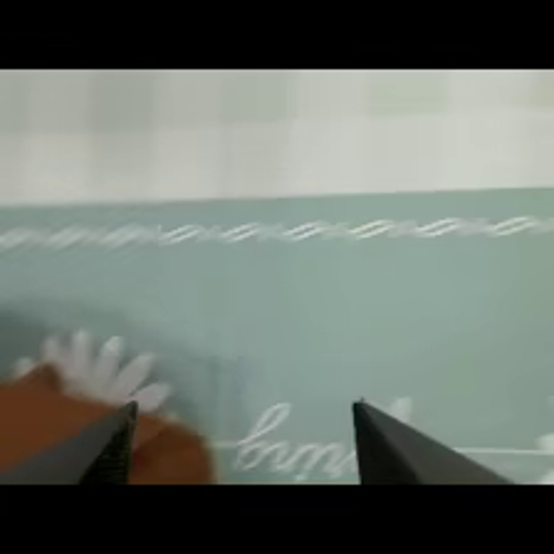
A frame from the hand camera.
Compute the depth of the spot at pixel column 283, row 90 in camera coordinates.
321 millimeters
Tell me the distance between the camera and the spot at pixel column 213, row 352.
335 millimeters
distance camera the spot at pixel column 110, row 213
341 millimeters
Straight-line distance, the spot at pixel column 213, row 352 to the spot at pixel column 258, row 352?
27 millimeters
What is the distance between the camera and the spot at pixel column 65, row 305?
348 millimeters
Give me the range from the camera to the spot at pixel column 258, row 352.
330 millimeters
